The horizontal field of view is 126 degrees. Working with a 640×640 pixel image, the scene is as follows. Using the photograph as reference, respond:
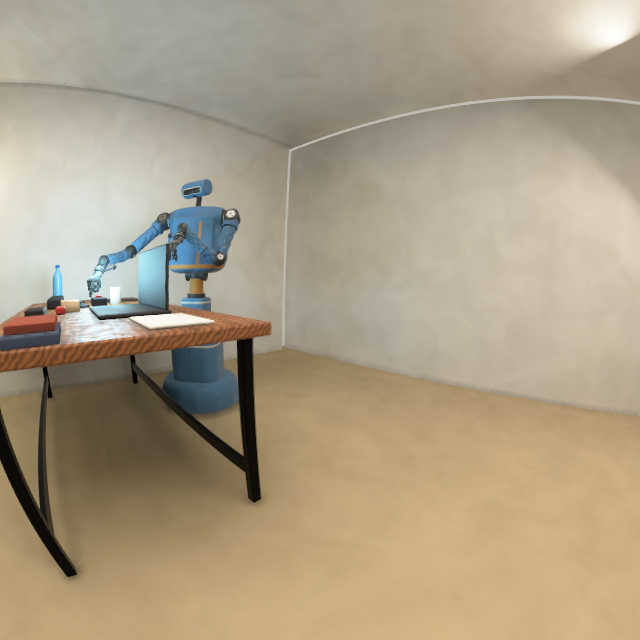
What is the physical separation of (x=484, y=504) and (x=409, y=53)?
2.850m

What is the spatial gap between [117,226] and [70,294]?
0.716 meters

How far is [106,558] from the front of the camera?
539 millimetres

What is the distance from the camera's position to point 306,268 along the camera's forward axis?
11.481ft

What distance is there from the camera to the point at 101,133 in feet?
5.538

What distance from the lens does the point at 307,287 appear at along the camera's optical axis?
11.523ft

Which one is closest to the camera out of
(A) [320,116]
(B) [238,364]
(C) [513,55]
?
(B) [238,364]

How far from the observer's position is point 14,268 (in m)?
1.351

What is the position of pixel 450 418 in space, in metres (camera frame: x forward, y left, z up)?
(1.781, -0.893, -0.674)

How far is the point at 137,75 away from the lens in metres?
1.506

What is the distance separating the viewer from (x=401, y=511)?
3.139 ft

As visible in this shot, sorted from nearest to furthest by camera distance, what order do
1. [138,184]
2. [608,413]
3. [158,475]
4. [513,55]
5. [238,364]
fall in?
[238,364] < [158,475] < [513,55] < [608,413] < [138,184]

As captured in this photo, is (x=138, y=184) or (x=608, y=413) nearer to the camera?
(x=608, y=413)

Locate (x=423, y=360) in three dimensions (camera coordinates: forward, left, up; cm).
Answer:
(262.5, -98.0, -38.4)

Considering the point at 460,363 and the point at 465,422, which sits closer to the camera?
the point at 465,422

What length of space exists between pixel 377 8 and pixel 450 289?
2313 millimetres

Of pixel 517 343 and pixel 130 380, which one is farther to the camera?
pixel 130 380

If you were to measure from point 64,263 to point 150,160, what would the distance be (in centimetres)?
122.4

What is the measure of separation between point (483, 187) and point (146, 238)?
8.851ft

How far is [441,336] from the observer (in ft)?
8.180

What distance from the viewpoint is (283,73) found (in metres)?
1.841

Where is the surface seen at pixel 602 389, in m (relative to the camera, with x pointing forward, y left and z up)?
(1.521, -2.292, -0.564)

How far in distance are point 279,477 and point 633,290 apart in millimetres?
2796
